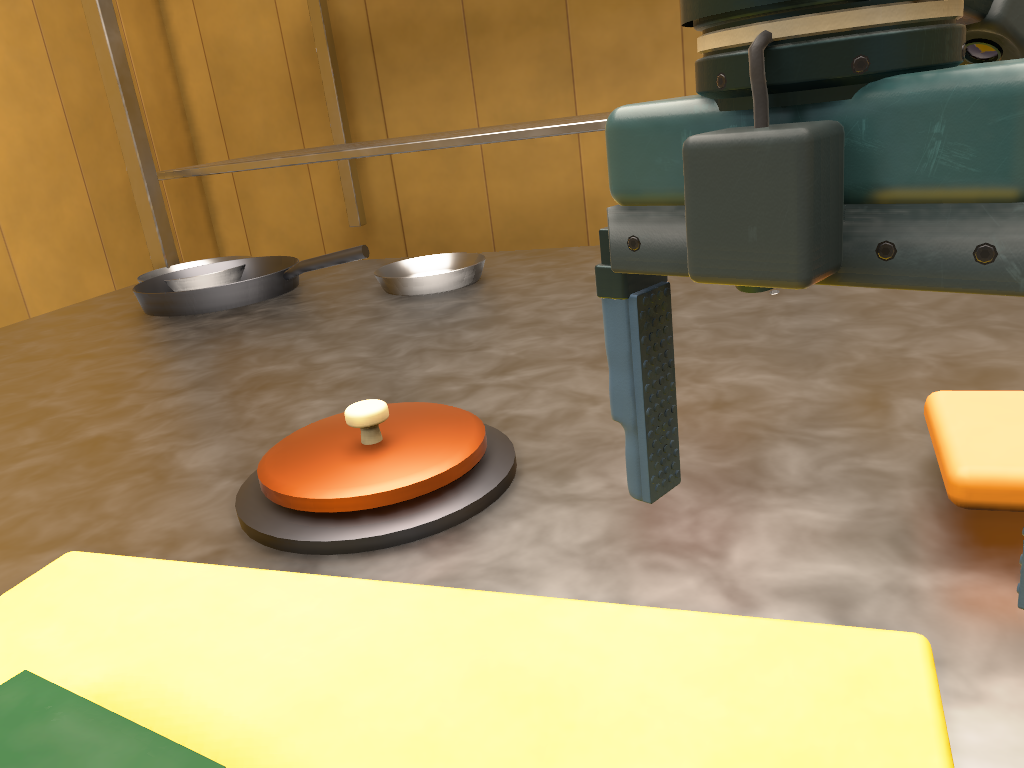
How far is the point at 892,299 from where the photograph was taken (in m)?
0.91

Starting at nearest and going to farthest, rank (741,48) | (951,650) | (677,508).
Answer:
1. (741,48)
2. (951,650)
3. (677,508)

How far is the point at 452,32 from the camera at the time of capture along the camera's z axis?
7.086ft

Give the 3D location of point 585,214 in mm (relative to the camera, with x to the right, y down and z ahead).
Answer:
(199, -460, 2211)

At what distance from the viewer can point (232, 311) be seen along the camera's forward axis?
4.258ft

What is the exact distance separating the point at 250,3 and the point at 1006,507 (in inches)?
95.68

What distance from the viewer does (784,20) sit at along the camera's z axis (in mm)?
182

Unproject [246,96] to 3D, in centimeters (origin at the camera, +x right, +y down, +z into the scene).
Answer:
(-79.1, -85.6, 242.9)

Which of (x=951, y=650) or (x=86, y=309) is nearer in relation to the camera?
(x=951, y=650)

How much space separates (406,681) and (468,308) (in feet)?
2.56

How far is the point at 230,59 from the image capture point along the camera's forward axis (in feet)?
7.89

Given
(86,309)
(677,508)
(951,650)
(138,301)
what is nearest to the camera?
(951,650)

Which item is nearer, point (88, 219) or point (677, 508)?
point (677, 508)

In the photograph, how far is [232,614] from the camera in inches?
17.58

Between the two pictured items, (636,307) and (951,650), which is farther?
(951,650)

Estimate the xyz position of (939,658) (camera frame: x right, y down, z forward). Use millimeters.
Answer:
(192, 124, 367)

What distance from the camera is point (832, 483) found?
531 millimetres

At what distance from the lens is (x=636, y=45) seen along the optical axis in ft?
6.63

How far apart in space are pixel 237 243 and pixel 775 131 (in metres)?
2.65

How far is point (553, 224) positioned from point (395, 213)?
0.48 m

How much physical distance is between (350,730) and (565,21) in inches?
79.54

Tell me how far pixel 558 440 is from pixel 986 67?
500 millimetres

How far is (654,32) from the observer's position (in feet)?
6.55
